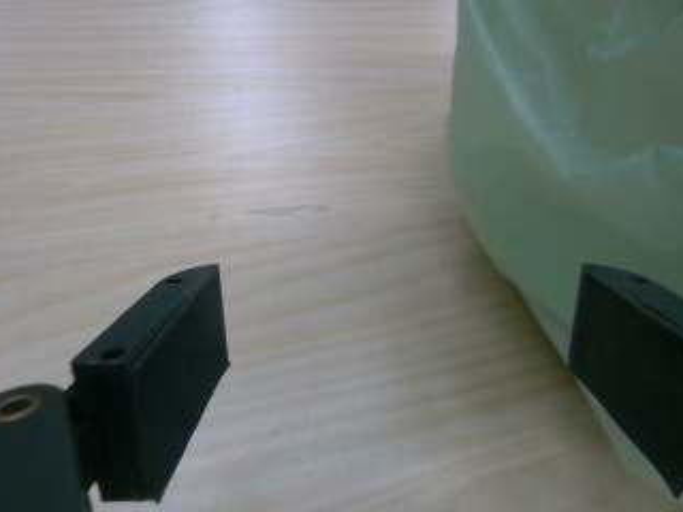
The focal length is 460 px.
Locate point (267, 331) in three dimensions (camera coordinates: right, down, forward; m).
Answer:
(-0.027, 0.028, 0.173)

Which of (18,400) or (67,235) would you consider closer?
(18,400)

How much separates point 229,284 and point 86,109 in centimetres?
13.3

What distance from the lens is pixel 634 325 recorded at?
3.04 inches

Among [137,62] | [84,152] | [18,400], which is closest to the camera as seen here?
[18,400]

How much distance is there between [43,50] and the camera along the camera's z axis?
10.49 inches

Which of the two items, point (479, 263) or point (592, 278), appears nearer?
point (592, 278)

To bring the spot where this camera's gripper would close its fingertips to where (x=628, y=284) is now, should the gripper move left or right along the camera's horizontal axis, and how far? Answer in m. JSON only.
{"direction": "right", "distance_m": 0.038}

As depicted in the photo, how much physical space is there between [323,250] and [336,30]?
0.608ft

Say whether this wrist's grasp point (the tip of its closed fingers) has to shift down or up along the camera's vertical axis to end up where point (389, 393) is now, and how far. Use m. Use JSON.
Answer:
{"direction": "down", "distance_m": 0.041}

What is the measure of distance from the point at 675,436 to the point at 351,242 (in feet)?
0.47

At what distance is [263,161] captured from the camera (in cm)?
22.7

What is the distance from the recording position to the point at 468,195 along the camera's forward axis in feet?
0.60

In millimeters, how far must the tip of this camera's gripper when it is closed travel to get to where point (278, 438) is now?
73

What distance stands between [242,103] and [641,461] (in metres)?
0.24

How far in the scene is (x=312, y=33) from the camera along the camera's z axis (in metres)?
0.30

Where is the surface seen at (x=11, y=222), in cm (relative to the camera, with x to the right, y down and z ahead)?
(-13.4, -1.3, 19.3)

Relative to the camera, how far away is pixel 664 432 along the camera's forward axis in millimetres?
72

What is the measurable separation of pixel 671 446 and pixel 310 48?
283 mm

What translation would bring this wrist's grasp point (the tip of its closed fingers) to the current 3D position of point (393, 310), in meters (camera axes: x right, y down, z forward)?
(0.006, 0.014, 0.069)

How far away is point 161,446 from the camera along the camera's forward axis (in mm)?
73

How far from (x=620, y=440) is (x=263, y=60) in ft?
0.86

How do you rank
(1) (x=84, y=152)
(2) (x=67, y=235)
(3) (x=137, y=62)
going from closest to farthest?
(2) (x=67, y=235) < (1) (x=84, y=152) < (3) (x=137, y=62)

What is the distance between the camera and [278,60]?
280 mm

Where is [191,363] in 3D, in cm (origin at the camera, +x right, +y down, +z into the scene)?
(-2.7, 1.9, 8.3)

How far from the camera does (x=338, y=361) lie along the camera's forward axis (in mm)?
168

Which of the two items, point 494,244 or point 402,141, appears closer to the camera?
point 494,244
